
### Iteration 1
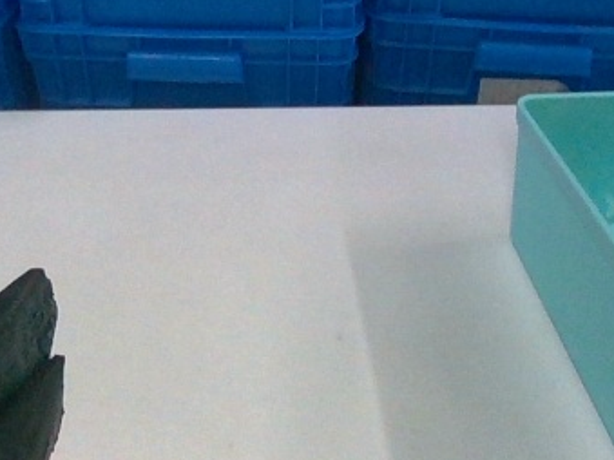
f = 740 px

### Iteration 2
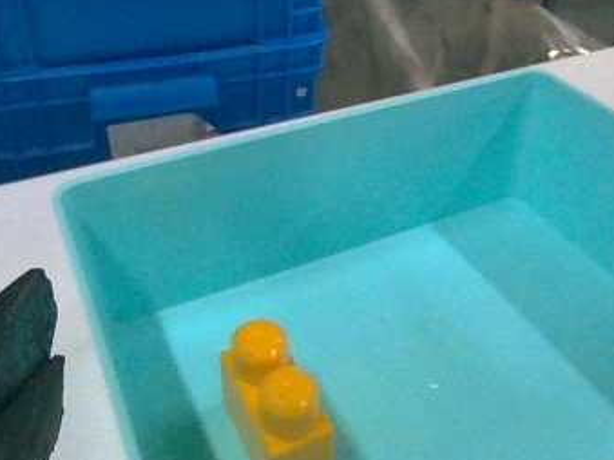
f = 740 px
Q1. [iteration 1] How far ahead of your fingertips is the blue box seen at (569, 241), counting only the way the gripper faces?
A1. About 0.227 m.

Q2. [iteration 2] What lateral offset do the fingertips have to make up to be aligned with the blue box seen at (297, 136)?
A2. 0.008 m to the left.

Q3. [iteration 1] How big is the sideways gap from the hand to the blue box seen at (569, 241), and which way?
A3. 0.135 m to the right.

